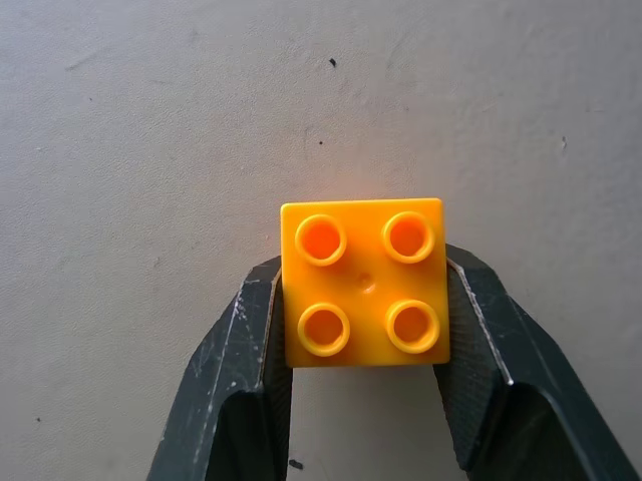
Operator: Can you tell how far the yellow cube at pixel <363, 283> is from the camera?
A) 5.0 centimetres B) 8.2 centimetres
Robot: B
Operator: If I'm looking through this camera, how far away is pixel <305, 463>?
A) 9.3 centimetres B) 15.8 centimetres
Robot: A
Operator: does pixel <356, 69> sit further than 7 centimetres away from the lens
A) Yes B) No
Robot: A
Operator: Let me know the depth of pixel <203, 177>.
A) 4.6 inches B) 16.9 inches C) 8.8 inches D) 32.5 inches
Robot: A
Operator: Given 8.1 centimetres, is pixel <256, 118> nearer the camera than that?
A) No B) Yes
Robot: A
